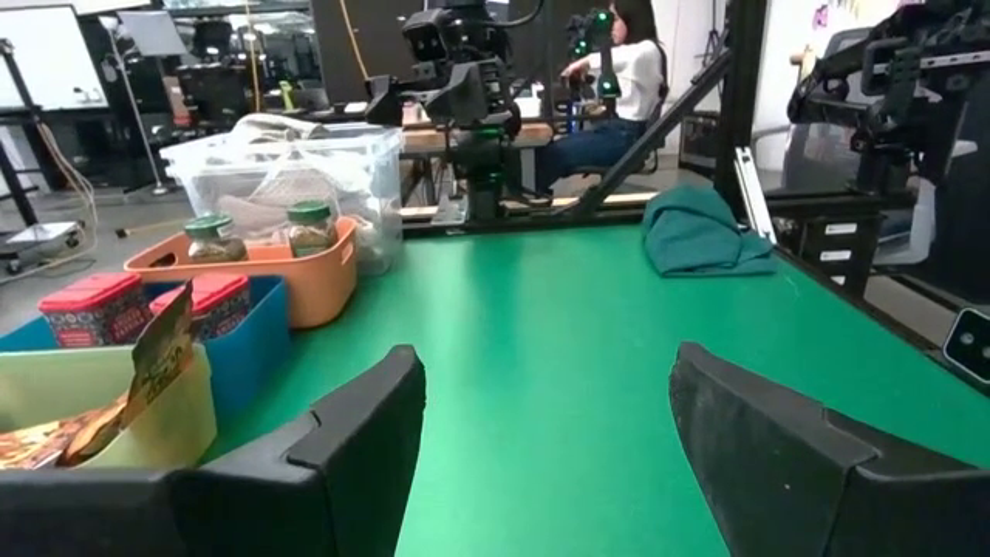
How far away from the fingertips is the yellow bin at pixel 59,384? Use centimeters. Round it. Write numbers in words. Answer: forty-three centimetres
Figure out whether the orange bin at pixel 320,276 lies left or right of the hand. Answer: left
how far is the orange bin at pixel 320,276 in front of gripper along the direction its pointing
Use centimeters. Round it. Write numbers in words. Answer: thirty-nine centimetres
